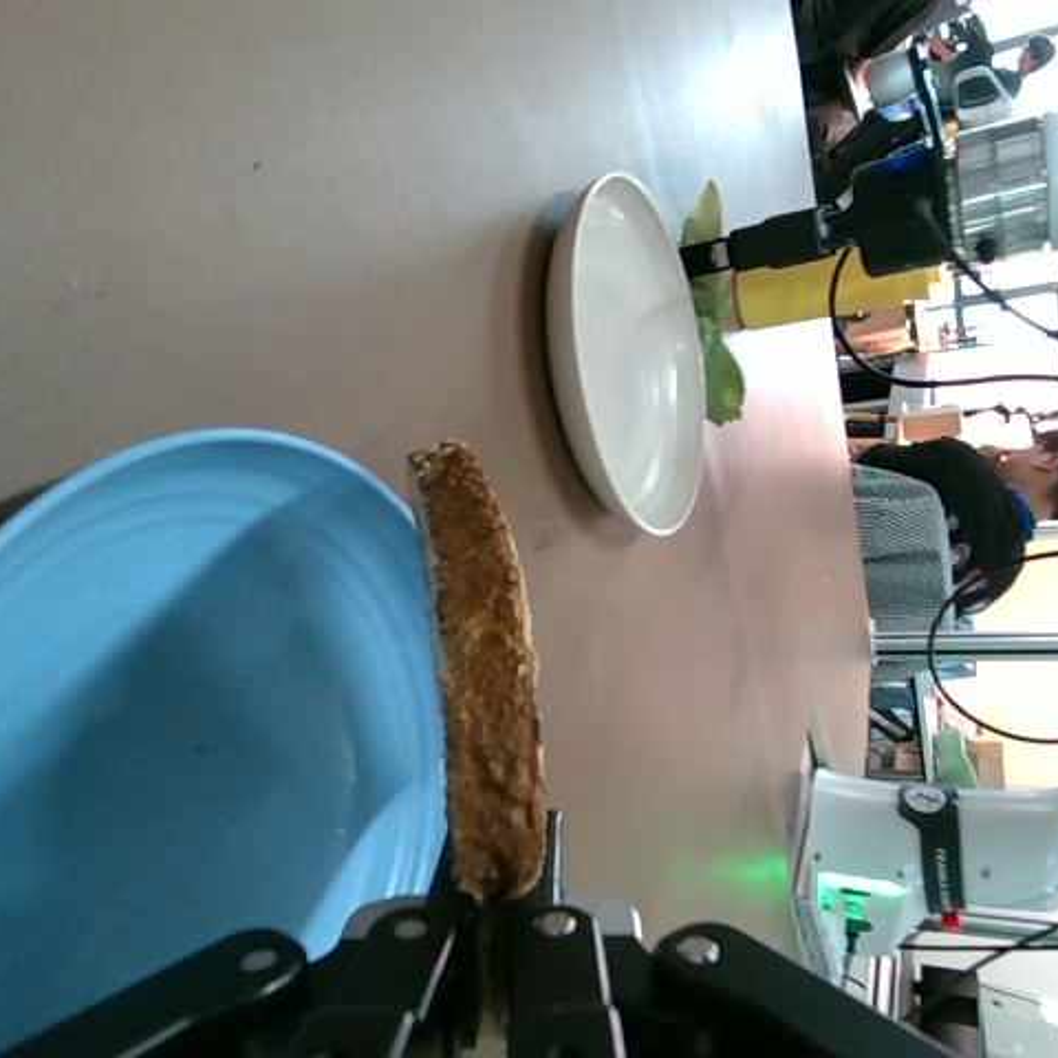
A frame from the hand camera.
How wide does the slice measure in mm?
16 mm.
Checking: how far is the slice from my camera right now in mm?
134 mm.
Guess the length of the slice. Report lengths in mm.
83 mm.
